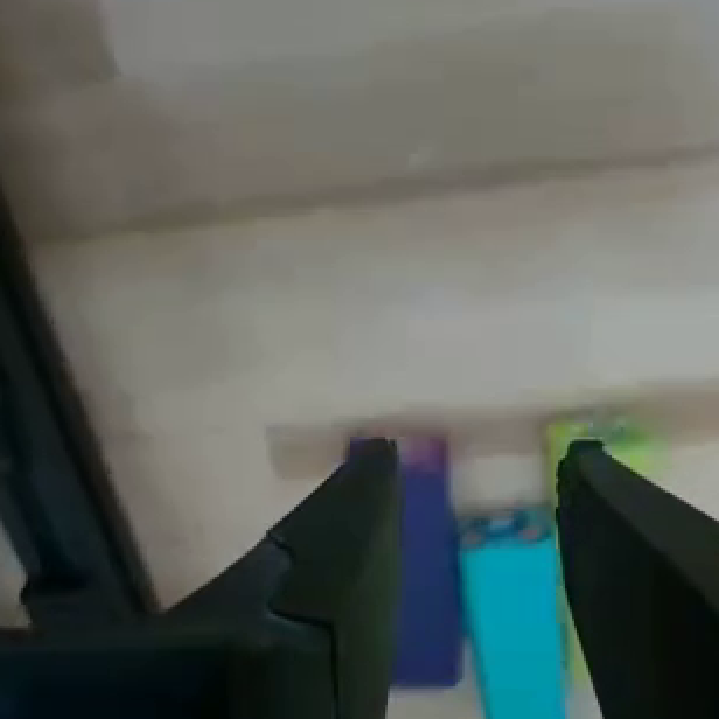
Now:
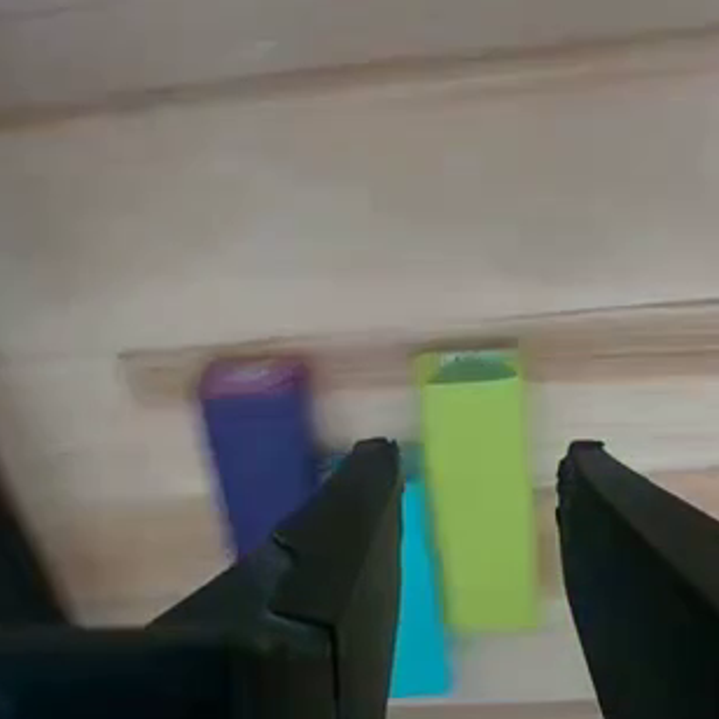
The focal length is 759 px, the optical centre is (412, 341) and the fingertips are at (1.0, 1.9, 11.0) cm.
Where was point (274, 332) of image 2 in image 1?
[413, 405]
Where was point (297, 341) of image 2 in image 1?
[436, 414]
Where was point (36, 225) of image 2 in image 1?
[200, 312]
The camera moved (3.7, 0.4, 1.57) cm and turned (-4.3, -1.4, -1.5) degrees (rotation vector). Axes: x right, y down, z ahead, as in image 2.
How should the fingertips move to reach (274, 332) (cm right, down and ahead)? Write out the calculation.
Match in image 1: (413, 405)
Lens distortion: small
Without the rotation = (413, 405) rotated by (4.3, 1.4, 1.5) degrees = (431, 348)
Shift in x = 431 − 274 = 157 px
Pixels from centre = 431 − 412 = 19 px
Depth = (focal length × move right − pixels from centre × move ahead) ÷ shift = (759 × 3.7 − 19 × 1.57) ÷ 157 = (2808.3 − 29.83) ÷ 157 = 2778.47 ÷ 157 = 17.7 cm
Right of the camera = (x − centre x) × depth ÷ focal length = (274 − 412) × 17.7 ÷ 759 = -3.2 cm
Down from the camera = (y − centre y) × depth ÷ focal length = (332 − 341) × 17.7 ÷ 759 = -0.2 cm
Offset = (right, down, depth) − fingertips = (-3.2, -0.2, 17.7) − (1.0, 1.9, 11.0) = (-4.2, -2.1, 6.7) cm
If I closed now, would that point be between the fingertips? no
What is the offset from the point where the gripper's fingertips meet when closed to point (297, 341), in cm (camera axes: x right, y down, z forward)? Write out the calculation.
Match in image 1: (436, 414)
Lens distortion: small
Without the rotation = (436, 414) rotated by (4.3, 1.4, 1.5) degrees = (453, 358)
Shift in x = 453 − 297 = 156 px
Pixels from centre = 453 − 412 = 41 px
Depth = (focal length × move right − pixels from centre × move ahead) ÷ shift = (759 × 3.7 − 41 × 1.57) ÷ 156 = (2808.3 − 64.37) ÷ 156 = 2743.93 ÷ 156 = 17.6 cm
Right of the camera = (x − centre x) × depth ÷ focal length = (297 − 412) × 17.6 ÷ 759 = -2.7 cm
Down from the camera = (y − centre y) × depth ÷ focal length = (341 − 341) × 17.6 ÷ 759 = 0.0 cm
Offset = (right, down, depth) − fingertips = (-2.7, 0.0, 17.6) − (1.0, 1.9, 11.0) = (-3.7, -1.9, 6.6) cm
If I closed now, would that point be between the fingertips? no
